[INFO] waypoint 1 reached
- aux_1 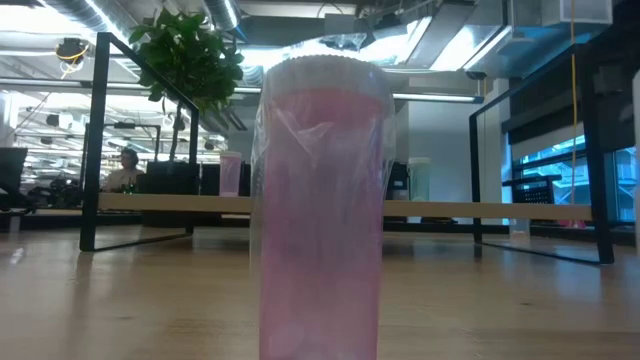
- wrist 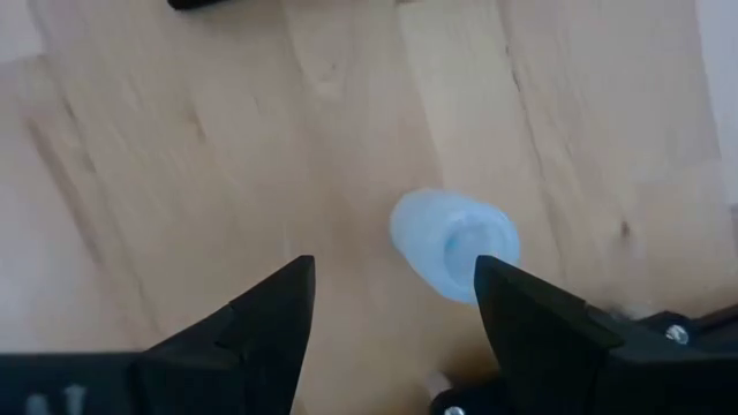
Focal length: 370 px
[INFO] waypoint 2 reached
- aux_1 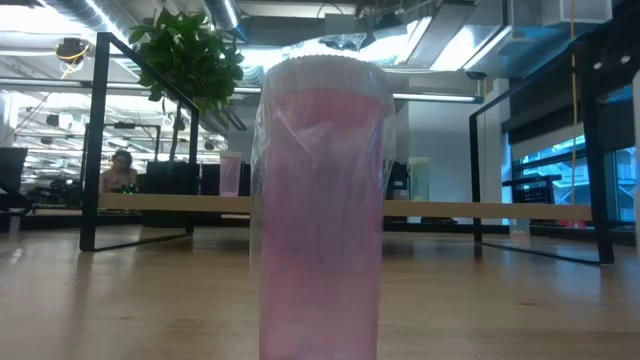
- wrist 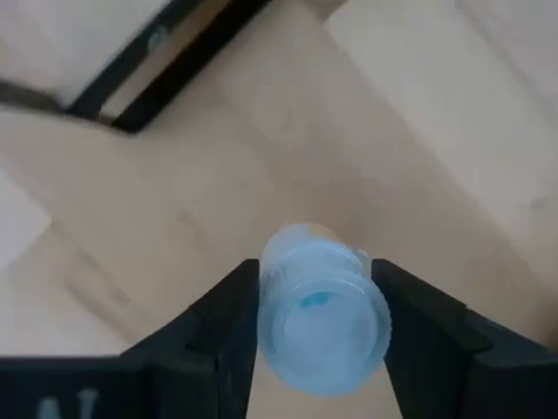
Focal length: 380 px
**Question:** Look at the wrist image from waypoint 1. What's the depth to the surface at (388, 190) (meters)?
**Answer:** The depth is 0.169 meters.

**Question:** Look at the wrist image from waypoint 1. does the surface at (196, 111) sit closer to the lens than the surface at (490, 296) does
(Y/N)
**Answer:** N

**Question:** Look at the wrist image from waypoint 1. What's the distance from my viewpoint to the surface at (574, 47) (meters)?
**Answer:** Estimated at 0.170 meters.

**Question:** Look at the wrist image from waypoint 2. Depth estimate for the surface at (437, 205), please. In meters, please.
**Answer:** 0.156 meters or so.

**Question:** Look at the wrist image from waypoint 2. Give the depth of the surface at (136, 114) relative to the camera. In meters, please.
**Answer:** 0.156 meters from the camera.

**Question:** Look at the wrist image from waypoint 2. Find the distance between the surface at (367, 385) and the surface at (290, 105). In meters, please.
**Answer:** It's about 0.130 meters.

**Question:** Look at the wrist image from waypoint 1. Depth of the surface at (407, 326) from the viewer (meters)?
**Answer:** Close to 0.177 meters.

